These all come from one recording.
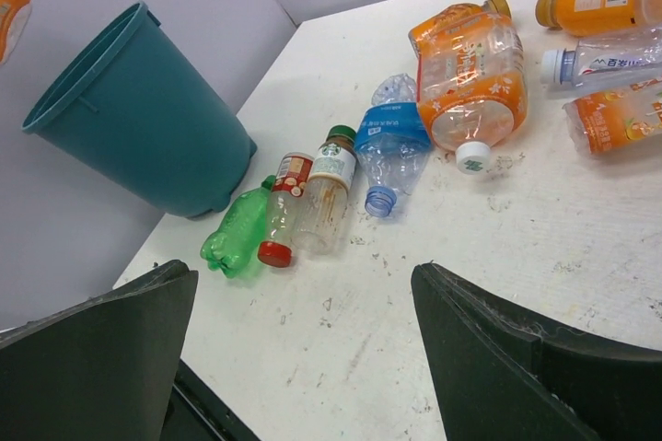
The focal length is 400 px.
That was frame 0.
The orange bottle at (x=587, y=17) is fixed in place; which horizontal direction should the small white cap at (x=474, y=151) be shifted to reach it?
right
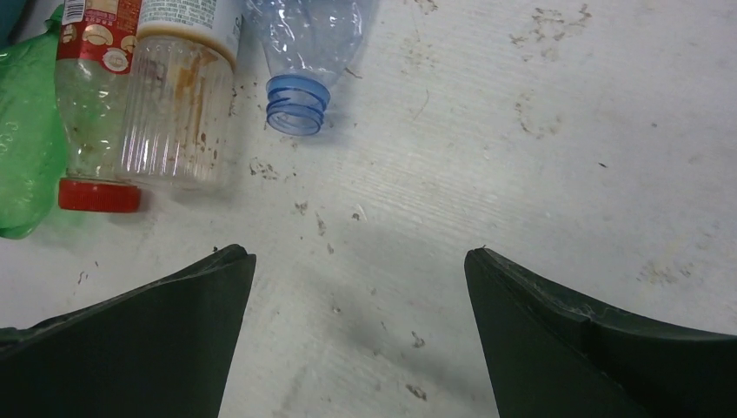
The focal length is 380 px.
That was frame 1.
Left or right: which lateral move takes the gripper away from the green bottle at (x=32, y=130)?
right
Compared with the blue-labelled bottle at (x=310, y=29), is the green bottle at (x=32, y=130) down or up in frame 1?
down
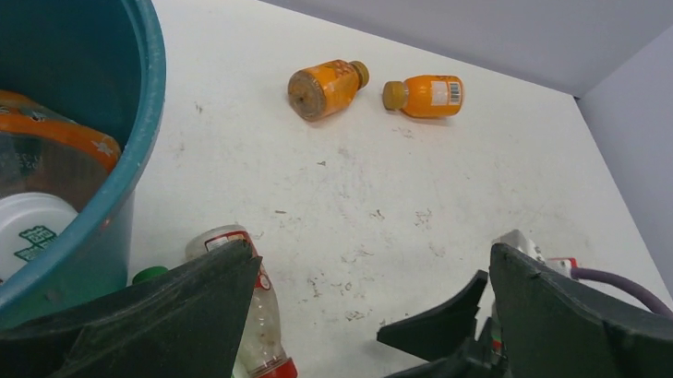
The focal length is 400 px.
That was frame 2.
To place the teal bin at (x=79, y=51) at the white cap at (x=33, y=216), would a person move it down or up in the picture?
down
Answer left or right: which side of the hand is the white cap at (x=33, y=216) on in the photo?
left
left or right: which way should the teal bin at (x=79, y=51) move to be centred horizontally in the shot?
right
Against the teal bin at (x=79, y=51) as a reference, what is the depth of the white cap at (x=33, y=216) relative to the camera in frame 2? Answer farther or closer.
closer
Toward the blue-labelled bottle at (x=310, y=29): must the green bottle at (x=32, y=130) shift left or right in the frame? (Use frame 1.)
right
